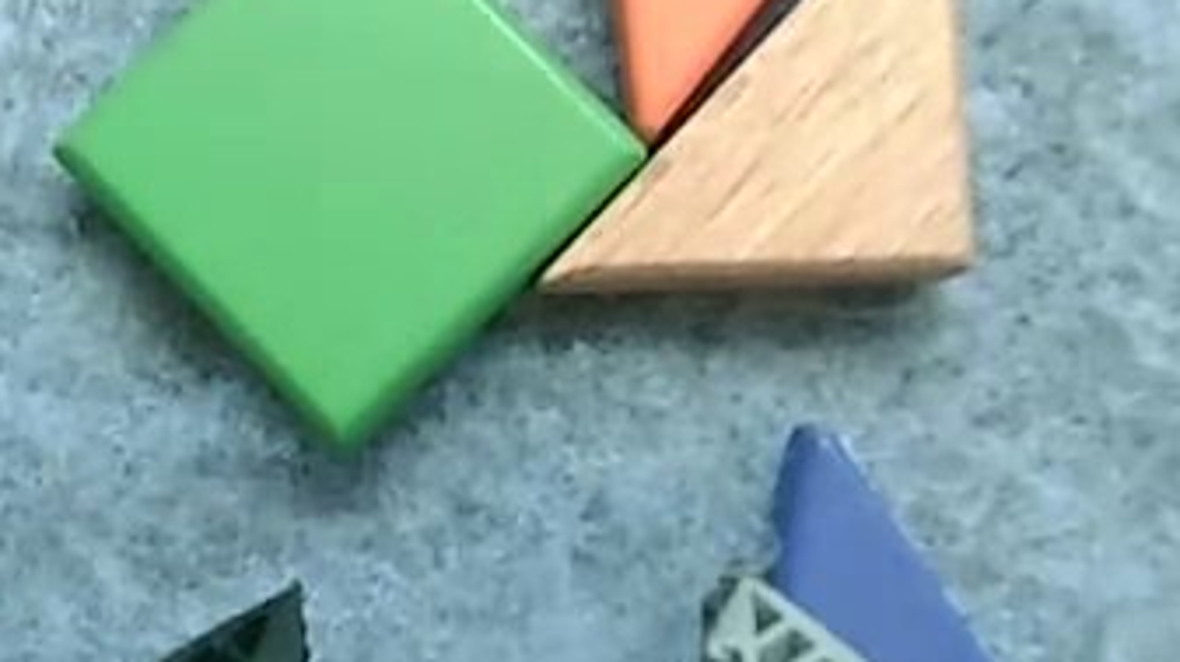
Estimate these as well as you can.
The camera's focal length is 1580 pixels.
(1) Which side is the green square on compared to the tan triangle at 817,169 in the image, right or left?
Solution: Left.
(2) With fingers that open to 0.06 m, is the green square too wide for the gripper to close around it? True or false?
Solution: False.
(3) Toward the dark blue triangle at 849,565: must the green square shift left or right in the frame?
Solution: Right.
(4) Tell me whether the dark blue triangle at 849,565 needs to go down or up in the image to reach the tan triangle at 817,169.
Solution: Up.
